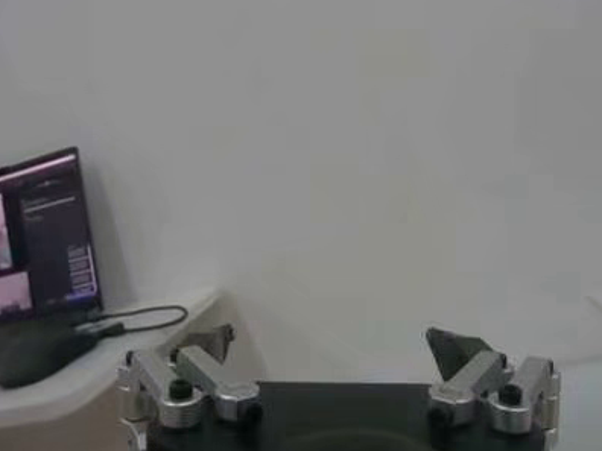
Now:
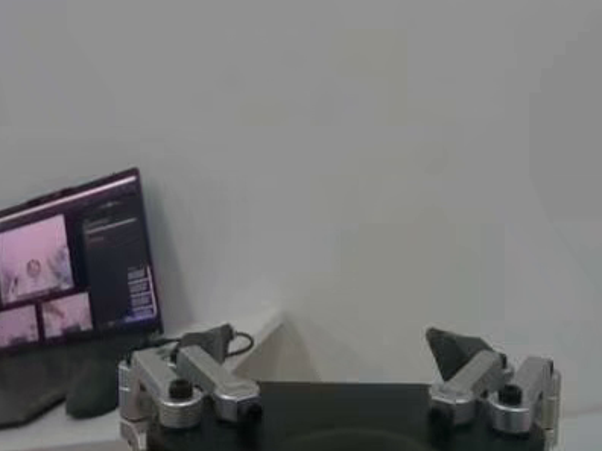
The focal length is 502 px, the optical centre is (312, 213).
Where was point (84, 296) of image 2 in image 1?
[23, 276]
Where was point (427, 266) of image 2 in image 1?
[359, 242]
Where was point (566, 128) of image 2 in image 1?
[485, 111]
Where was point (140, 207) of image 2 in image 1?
[80, 185]
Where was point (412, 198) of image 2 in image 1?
[344, 177]
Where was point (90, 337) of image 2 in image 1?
[29, 316]
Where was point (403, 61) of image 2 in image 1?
[336, 45]
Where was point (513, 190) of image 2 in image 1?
[437, 170]
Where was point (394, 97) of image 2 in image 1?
[327, 80]
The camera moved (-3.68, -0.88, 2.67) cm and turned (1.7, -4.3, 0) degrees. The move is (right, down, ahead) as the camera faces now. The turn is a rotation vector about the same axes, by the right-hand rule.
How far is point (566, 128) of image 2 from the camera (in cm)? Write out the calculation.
Same point in image 1: (485, 111)
Lens distortion: small
Corrected for the turn = (485, 111) rotated by (-1.7, 4.3, 0) degrees = (527, 124)
Parallax in x = 527 - 566 = -39 px
Pixels from centre = 527 - 312 = 215 px
Depth = (focal length · move right - pixels from centre · move ahead) / parallax = (502 · (-3.68) - 215 · 2.67) / (-39) = (-1847.36 - 574.05) / (-39) = -2421.41 / (-39) = 62.1 cm
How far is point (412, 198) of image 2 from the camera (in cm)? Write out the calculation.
Same point in image 1: (344, 177)
Lens distortion: small
Corrected for the turn = (344, 177) rotated by (-1.7, 4.3, 0) degrees = (382, 192)
Parallax in x = 382 - 412 = -30 px
Pixels from centre = 382 - 312 = 70 px
Depth = (focal length · move right - pixels from centre · move ahead) / parallax = (502 · (-3.68) - 70 · 2.67) / (-30) = (-1847.36 - 186.9) / (-30) = -2034.26 / (-30) = 67.8 cm
